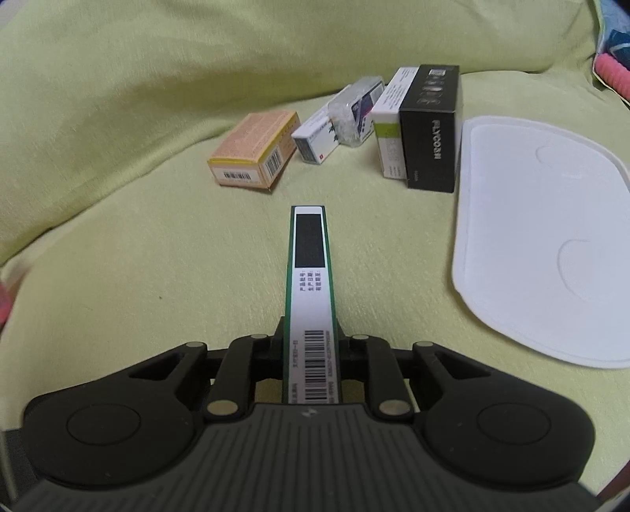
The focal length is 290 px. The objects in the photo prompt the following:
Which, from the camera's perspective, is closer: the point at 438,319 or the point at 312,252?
the point at 312,252

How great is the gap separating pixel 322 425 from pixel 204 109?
47.5 cm

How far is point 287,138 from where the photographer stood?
1.105ft

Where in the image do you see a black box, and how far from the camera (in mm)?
(431, 130), 196 mm

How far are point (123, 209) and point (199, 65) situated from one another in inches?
9.66

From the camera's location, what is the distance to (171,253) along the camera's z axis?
28.8cm

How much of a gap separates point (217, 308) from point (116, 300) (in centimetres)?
13.4

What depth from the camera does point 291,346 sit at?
9.5cm

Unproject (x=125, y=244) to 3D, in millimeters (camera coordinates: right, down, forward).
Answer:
(-234, -10, 325)

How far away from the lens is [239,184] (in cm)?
33.1

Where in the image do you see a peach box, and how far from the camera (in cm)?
[254, 154], 30.2 cm

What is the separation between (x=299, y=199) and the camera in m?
0.293

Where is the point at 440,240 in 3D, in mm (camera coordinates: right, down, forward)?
(102, -9, 208)

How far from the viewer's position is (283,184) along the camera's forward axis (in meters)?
0.320

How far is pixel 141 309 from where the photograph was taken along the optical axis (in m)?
0.246

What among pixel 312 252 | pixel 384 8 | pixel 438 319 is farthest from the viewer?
pixel 384 8

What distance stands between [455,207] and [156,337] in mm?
276

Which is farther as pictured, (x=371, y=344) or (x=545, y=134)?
(x=545, y=134)

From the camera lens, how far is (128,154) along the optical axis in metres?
0.394
